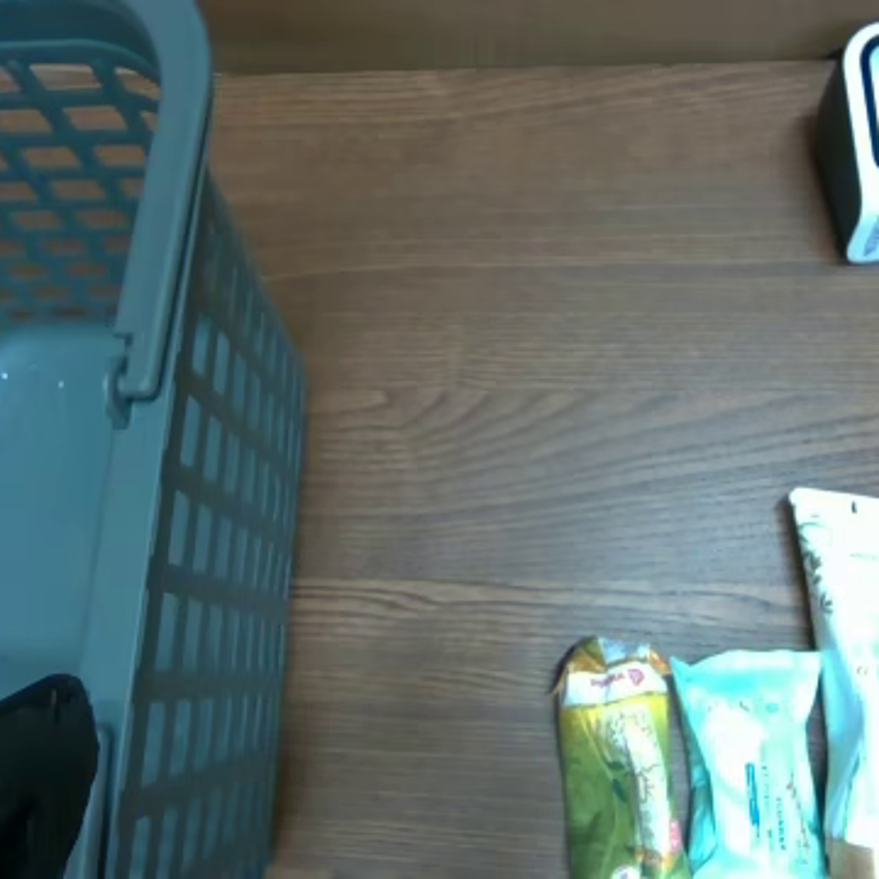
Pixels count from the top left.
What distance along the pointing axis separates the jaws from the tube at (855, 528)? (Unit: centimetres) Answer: 31.5
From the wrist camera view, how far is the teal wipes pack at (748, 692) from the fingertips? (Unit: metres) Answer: 0.374
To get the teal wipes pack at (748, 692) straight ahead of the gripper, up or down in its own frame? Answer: down
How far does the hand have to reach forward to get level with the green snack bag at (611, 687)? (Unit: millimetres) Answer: 249
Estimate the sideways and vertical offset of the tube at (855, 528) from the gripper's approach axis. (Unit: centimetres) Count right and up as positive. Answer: (20.4, -17.2)
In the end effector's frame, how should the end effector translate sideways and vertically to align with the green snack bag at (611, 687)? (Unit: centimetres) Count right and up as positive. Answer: (5.9, -22.9)
